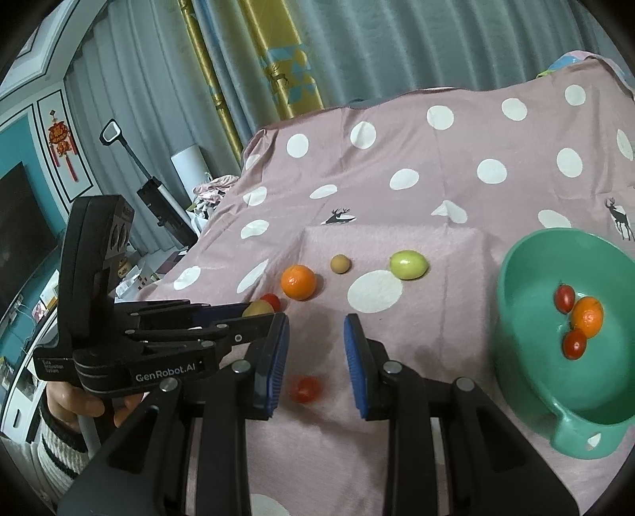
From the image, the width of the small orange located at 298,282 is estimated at 4.5 cm.
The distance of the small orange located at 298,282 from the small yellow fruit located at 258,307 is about 11.9 cm.
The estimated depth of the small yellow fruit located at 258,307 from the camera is 18.5 cm.
